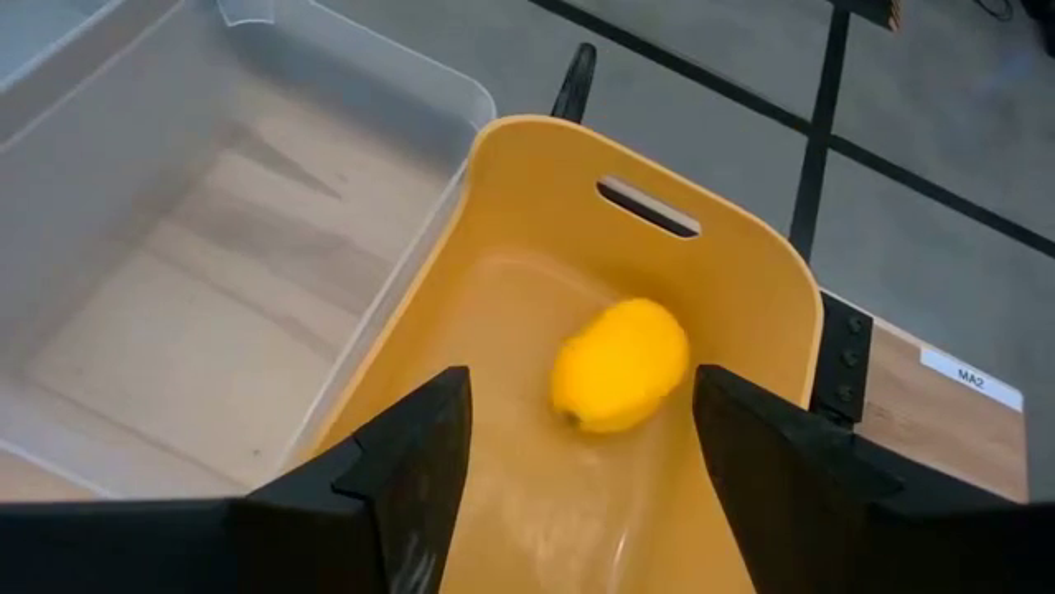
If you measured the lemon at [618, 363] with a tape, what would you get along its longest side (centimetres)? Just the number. 6
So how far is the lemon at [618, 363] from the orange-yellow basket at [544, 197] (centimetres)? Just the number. 8
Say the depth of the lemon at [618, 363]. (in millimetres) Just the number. 210
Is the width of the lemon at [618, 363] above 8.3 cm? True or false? False
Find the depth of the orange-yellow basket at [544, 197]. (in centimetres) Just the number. 23
